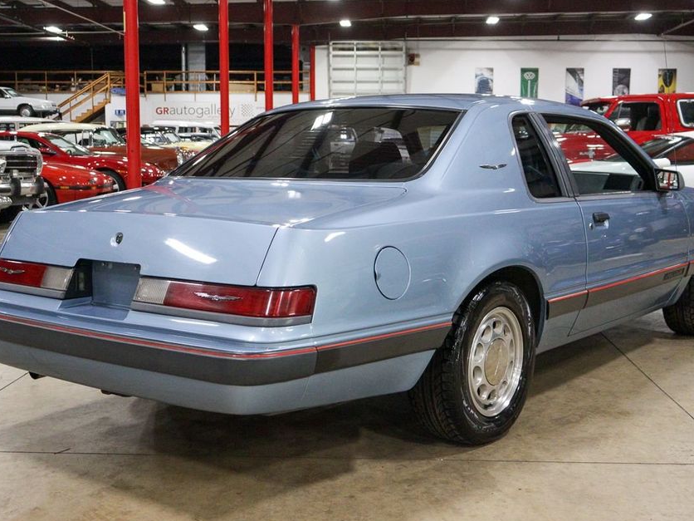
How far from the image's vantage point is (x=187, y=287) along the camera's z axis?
93.7 inches

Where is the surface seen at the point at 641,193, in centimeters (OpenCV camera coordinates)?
(150, -34, 398)

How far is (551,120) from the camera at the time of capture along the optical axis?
12.0 ft

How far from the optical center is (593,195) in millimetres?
3640

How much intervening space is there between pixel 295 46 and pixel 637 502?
23326 millimetres

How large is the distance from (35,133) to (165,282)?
11.2 metres

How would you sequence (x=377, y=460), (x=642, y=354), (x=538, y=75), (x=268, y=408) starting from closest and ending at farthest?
(x=268, y=408), (x=377, y=460), (x=642, y=354), (x=538, y=75)

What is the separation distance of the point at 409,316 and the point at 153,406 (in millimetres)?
1553

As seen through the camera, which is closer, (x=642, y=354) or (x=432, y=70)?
(x=642, y=354)

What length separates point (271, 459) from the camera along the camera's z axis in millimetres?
2946

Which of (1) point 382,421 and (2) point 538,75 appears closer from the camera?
(1) point 382,421

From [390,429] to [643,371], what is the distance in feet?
5.53

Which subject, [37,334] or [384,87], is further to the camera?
[384,87]

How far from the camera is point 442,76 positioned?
92.7ft

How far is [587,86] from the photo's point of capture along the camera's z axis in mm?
27875

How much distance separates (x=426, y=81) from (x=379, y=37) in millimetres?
2464

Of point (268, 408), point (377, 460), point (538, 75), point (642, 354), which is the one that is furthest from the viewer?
point (538, 75)

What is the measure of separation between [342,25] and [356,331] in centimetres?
2722

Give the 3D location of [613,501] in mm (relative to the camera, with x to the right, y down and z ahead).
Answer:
(883, 796, 2585)

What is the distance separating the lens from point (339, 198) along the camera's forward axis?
9.06 ft

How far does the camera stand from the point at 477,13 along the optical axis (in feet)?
77.9

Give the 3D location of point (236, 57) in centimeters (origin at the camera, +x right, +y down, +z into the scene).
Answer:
(-498, -911, 3535)

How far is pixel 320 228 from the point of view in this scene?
2388 millimetres
